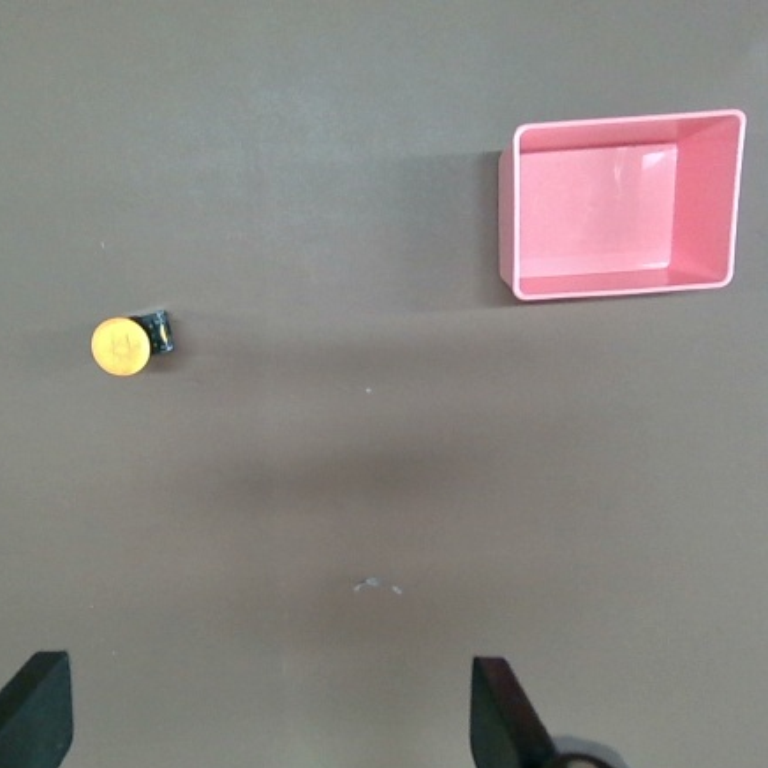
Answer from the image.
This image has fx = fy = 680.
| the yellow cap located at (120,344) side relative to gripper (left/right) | Left |
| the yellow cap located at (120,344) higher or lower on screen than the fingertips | Higher |
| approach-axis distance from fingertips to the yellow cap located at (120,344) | 303 millimeters |
